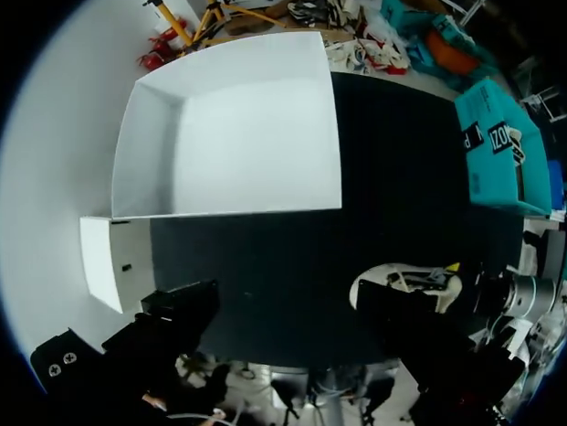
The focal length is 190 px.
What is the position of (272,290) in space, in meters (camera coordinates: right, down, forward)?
(-0.022, 0.151, 0.357)

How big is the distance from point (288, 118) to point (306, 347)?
0.486m

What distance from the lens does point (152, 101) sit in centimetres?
31.2

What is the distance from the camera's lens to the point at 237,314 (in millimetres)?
366

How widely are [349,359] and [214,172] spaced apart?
1.700ft

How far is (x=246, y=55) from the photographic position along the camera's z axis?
26.2cm

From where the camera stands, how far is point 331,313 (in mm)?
343

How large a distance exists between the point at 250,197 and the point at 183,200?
15.4 centimetres

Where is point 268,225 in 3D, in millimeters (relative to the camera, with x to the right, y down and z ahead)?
(-27, 23, 357)

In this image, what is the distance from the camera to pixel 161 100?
344 millimetres

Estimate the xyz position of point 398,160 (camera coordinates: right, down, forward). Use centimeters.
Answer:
(23.0, -10.6, 32.8)

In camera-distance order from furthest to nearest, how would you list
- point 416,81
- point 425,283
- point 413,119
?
point 416,81
point 413,119
point 425,283

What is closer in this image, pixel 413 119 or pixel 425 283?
pixel 425 283

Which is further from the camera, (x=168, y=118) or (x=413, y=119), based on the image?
(x=168, y=118)

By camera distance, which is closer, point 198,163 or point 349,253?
point 349,253

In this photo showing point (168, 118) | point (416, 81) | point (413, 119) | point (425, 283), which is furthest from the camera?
point (416, 81)

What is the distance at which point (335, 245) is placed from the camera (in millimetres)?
343

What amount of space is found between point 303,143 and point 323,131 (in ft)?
0.157

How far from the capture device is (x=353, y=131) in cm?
33.8

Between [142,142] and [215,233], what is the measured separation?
0.262 m

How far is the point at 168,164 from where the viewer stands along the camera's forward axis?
0.383 m

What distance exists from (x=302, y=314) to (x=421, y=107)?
53.8cm

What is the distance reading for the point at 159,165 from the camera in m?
0.379
